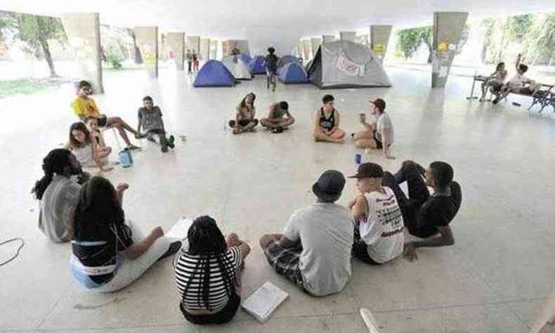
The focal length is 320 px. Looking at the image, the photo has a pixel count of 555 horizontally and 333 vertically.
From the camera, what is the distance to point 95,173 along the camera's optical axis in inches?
170

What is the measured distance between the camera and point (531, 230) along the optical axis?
2957 millimetres

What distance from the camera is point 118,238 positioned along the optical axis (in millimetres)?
2098

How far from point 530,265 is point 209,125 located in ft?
18.8

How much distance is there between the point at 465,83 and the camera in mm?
13531

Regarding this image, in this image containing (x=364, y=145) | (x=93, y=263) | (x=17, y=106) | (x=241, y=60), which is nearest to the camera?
(x=93, y=263)

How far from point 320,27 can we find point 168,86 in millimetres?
9775

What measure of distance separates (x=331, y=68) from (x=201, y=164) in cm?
875

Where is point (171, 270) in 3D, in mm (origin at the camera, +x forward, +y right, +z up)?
(2479, -829, -807)

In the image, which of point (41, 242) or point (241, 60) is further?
point (241, 60)

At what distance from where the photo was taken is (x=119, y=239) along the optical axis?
2113mm

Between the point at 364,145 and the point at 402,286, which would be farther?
the point at 364,145

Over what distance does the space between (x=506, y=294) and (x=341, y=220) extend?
52.1 inches

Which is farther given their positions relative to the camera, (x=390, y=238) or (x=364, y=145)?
(x=364, y=145)

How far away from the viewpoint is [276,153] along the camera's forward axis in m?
5.09

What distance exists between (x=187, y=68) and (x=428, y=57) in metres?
20.2

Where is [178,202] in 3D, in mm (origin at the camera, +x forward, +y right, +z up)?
(3527, -1101, -401)

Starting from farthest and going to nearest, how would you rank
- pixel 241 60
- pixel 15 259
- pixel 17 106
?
1. pixel 241 60
2. pixel 17 106
3. pixel 15 259

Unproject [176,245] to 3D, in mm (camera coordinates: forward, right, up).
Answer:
(2678, -848, -665)

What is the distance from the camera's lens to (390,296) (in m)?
2.21

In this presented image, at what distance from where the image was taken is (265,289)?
223cm

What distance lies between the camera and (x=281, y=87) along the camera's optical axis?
12805 millimetres

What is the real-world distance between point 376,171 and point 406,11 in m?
11.4
